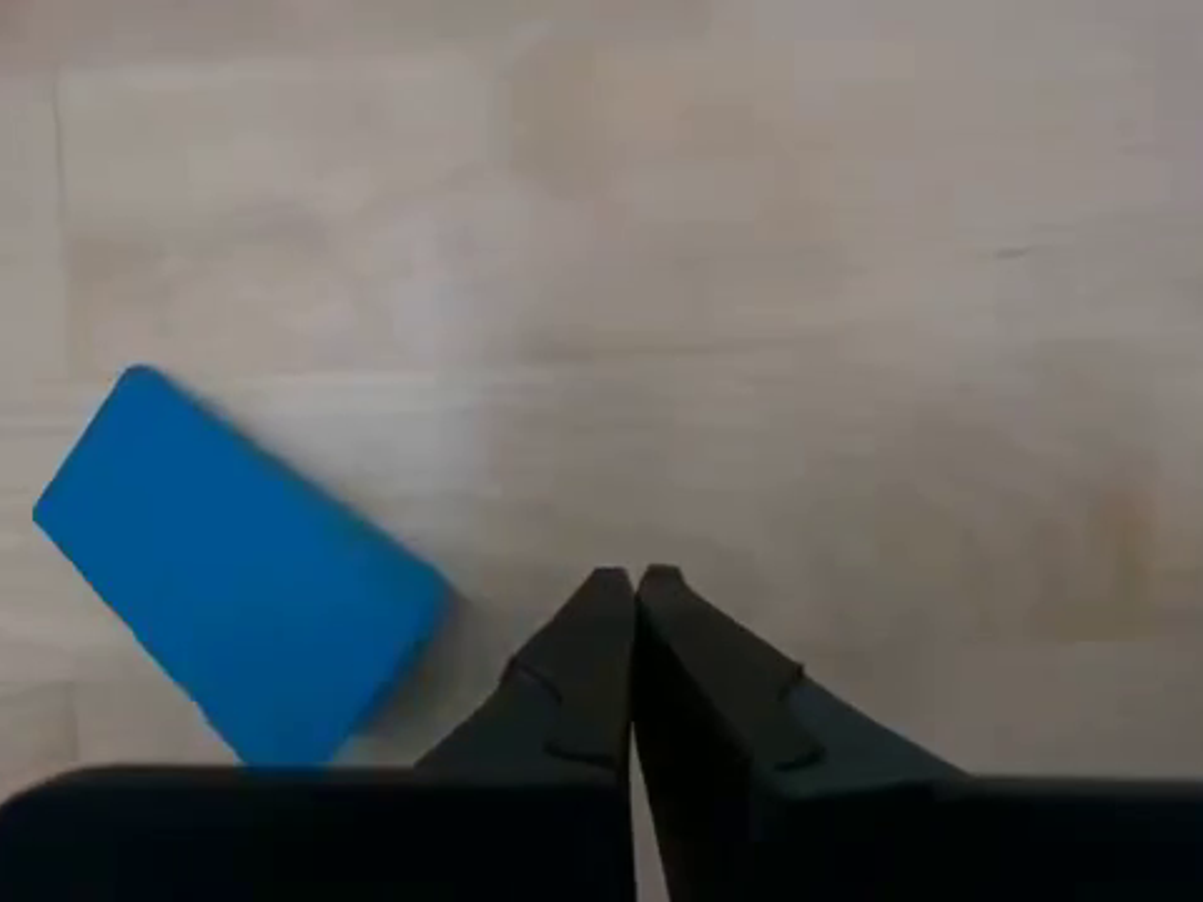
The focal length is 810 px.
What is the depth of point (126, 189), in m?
0.120
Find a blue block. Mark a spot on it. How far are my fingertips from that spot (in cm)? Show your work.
Where the fingertips would meet: pixel (636, 593), depth ≈ 10.9 cm
Blue block: pixel (179, 509), depth ≈ 11.3 cm
Forward = object depth − fingertip depth = 11.3 − 10.9 = 0.4 cm
Right of the fingertips ≈ -6.4 cm
Down from the fingertips ≈ -1.1 cm
Straight-line distance = √(forward² + right² + down²) = √(0.4² + (-6.4)² + (-1.1)²) = 6.5 cm
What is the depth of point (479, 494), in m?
0.122
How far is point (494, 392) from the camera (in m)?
0.122
